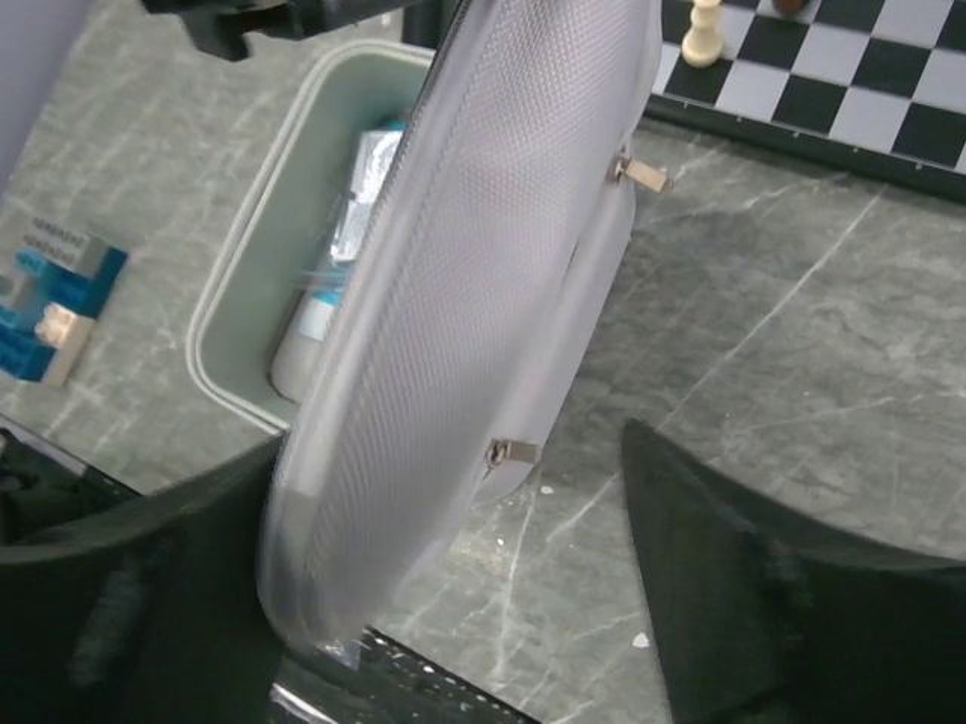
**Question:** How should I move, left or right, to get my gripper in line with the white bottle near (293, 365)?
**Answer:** left

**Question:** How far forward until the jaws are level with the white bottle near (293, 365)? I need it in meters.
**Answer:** 0.202 m

